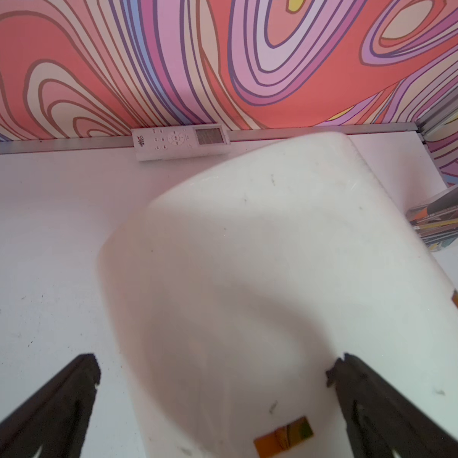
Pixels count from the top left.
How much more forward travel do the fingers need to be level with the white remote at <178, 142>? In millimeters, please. 351
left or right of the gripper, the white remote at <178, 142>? left
